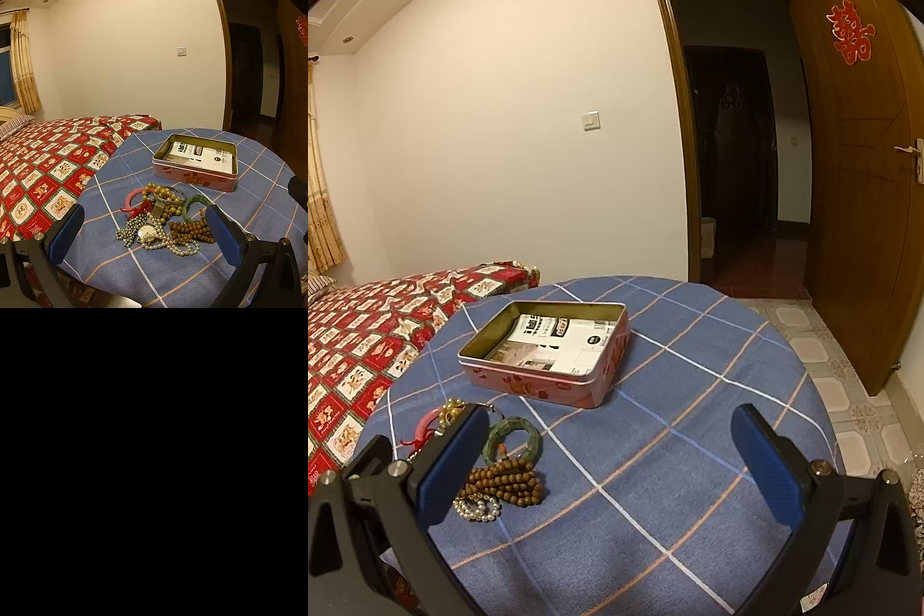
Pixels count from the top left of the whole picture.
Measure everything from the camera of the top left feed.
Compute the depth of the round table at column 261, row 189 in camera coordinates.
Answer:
27.0 cm
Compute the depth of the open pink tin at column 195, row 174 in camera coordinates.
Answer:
29.9 cm
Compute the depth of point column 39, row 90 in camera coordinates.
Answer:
154.8 cm
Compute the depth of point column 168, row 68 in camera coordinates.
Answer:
131.1 cm
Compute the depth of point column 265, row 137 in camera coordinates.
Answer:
188.6 cm
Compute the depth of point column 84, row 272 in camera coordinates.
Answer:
15.1 cm
